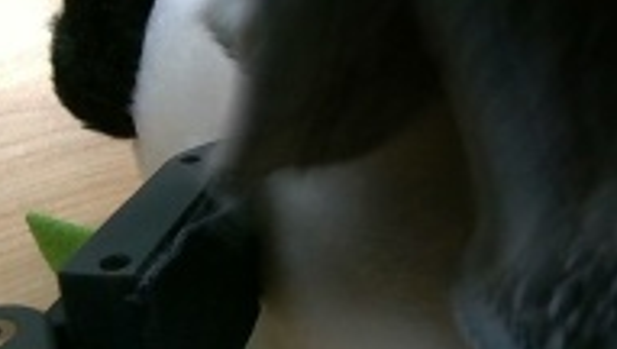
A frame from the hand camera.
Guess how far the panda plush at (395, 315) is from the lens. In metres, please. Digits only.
0.080
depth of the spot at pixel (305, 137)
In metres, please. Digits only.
0.076
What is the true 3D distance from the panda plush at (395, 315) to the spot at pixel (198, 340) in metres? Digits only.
0.022
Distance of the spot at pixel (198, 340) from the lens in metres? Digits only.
0.079
